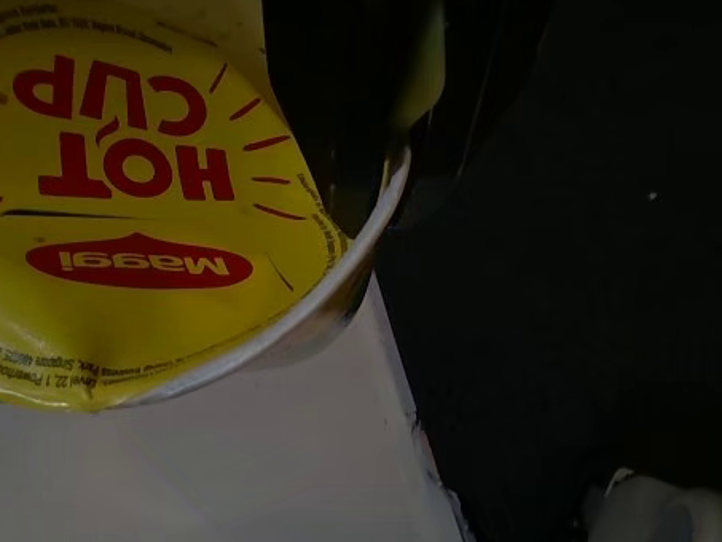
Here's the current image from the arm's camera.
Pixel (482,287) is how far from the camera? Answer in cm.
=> About 63.1 centimeters from the camera.
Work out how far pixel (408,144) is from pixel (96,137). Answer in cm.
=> roughly 7.0 centimeters
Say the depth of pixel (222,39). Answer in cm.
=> It's about 13.1 centimeters away.
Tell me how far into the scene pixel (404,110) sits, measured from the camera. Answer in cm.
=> About 7.4 centimeters from the camera.
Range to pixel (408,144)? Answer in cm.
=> 7.8 centimeters, roughly.
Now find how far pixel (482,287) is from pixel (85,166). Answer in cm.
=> roughly 54.4 centimeters
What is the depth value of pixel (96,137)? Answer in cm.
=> Close to 11.8 centimeters.
